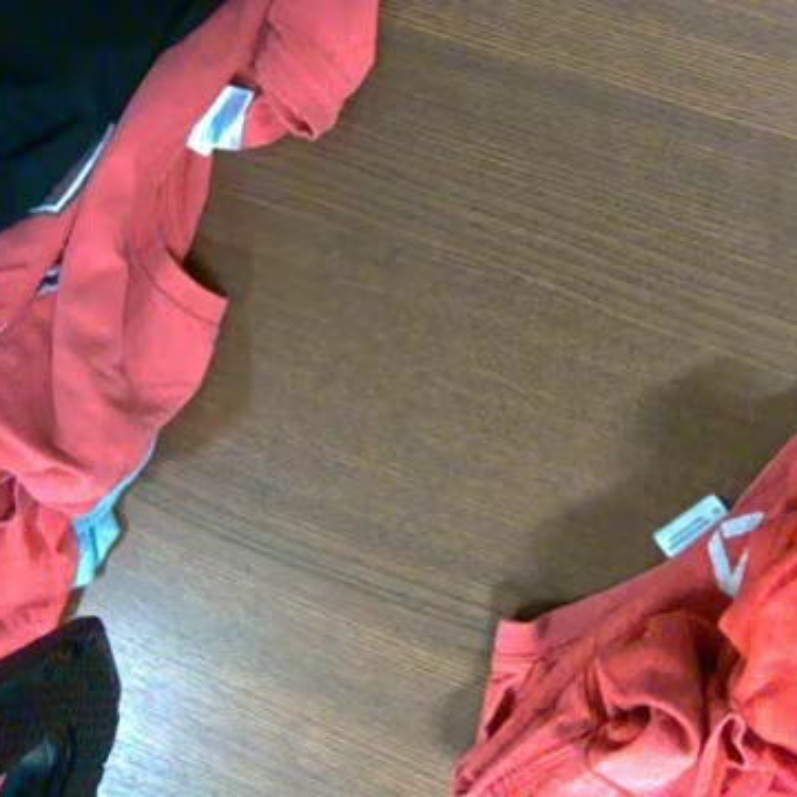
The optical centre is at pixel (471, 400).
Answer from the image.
**Question:** Please determine the vector pointing from the gripper's fingertips to the small white label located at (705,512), with components in cm along the camera axes (x right, y down, z forward).
**Answer:** (10.6, 1.7, 22.6)

